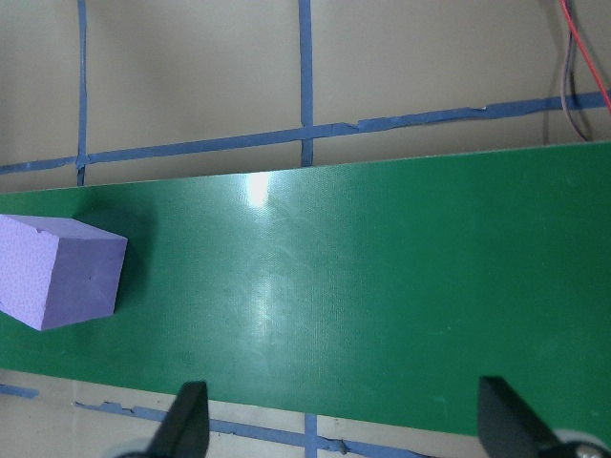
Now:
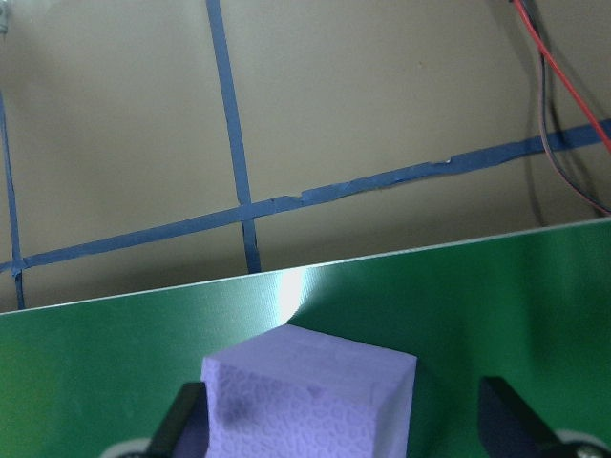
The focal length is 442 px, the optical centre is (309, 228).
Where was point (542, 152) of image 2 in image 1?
[559, 108]
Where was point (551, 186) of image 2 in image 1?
[561, 135]
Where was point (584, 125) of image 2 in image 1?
[594, 92]
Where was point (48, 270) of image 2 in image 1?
[111, 167]
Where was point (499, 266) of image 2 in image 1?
[523, 170]
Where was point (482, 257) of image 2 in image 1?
[512, 162]
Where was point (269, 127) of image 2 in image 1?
[338, 64]
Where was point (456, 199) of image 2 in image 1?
[486, 139]
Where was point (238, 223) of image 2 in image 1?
[298, 141]
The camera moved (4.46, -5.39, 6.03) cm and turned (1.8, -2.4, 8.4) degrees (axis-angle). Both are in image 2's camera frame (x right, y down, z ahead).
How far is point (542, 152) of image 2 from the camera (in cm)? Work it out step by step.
Same point in image 1: (559, 108)
Lens distortion: small
Corrected for the turn = (559, 108) rotated by (-1.8, 2.4, -8.4) degrees = (562, 83)
Parallax in y = 83 − 152 = -69 px
Pixels from centre = 83 − 228 = -145 px
Depth = (focal length × move down − pixels from centre × move ahead) / parallax = (442 × (-5.39) − (-145) × 6.03) / (-69) = (-2382.38 − (-874.35)) / (-69) = -1508.03 / (-69) = 21.9 cm
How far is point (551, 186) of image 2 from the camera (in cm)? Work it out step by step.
Same point in image 1: (561, 135)
Lens distortion: small
Corrected for the turn = (561, 135) rotated by (-1.8, 2.4, -8.4) degrees = (568, 110)
Parallax in y = 110 − 186 = -76 px
Pixels from centre = 110 − 228 = -118 px
Depth = (focal length × move down − pixels from centre × move ahead) / parallax = (442 × (-5.39) − (-118) × 6.03) / (-76) = (-2382.38 − (-711.54)) / (-76) = -1670.84 / (-76) = 22.0 cm
